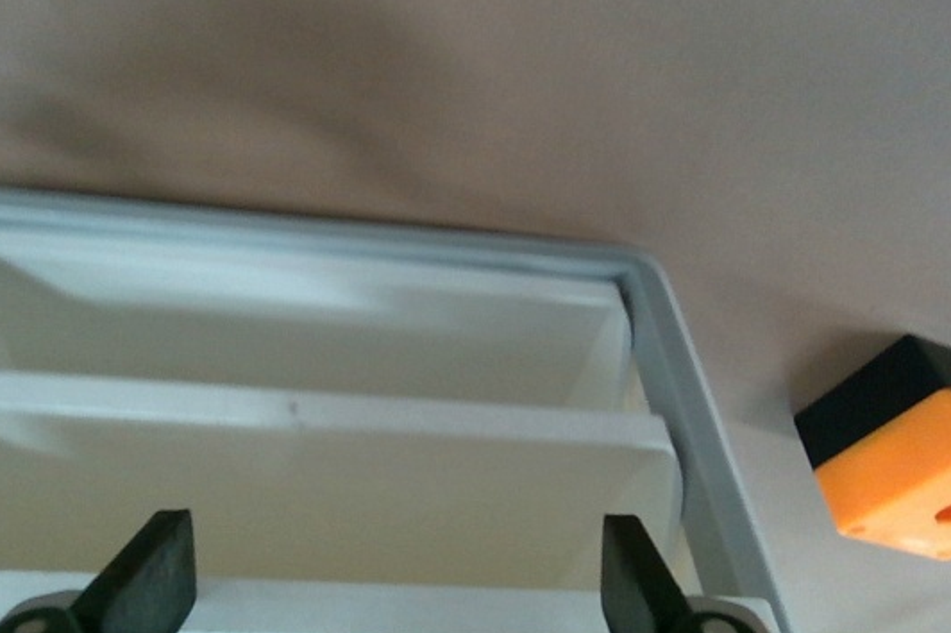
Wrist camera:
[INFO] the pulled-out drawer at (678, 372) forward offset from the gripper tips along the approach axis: 8.1 cm
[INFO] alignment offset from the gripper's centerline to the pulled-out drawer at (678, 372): right 9.3 cm / up 2.6 cm
